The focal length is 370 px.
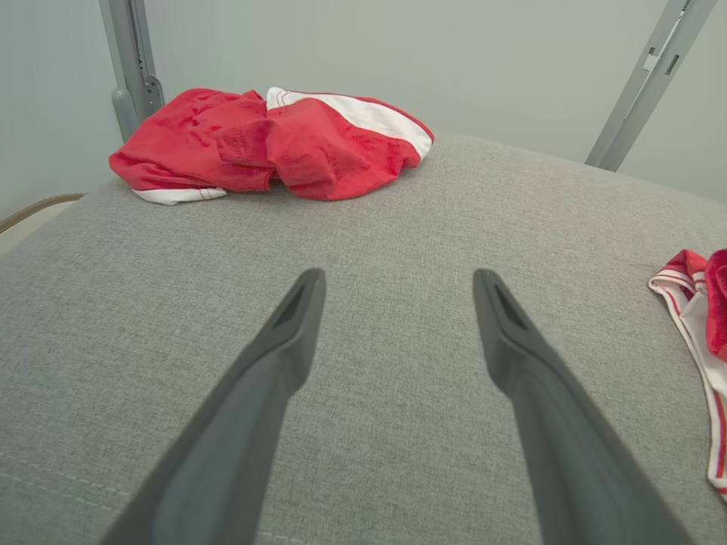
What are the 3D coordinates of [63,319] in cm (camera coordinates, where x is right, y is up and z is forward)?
(-16.3, -2.6, 20.6)

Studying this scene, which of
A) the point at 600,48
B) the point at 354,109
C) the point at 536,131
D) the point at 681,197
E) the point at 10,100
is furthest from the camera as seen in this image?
the point at 536,131

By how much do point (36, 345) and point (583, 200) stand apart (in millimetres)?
438

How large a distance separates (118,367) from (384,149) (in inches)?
10.01

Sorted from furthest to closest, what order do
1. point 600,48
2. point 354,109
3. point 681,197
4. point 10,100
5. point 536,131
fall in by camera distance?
point 536,131
point 600,48
point 10,100
point 681,197
point 354,109

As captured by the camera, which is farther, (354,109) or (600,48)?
(600,48)

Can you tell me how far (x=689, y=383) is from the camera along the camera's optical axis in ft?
0.69

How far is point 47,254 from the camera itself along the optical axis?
24.1cm

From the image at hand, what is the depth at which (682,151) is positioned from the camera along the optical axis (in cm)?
69.3

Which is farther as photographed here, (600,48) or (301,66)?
(301,66)

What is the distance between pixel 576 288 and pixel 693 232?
0.20 m

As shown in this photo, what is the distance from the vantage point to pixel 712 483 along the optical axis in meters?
0.18

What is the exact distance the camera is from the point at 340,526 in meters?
0.16

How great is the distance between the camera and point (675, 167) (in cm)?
71.5

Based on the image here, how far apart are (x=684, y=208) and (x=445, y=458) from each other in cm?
42.7

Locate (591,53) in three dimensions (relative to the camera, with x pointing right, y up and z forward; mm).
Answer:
(417, 404, 628)

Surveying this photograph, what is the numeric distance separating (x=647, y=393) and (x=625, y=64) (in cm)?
69.8

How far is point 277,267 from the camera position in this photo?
24.3 cm

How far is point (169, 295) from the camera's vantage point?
0.22 meters

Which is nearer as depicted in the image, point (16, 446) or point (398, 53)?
point (16, 446)

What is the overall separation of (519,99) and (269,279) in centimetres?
69.1

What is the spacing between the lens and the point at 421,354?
0.690ft

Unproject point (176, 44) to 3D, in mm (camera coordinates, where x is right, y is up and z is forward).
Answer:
(-396, 484, 772)
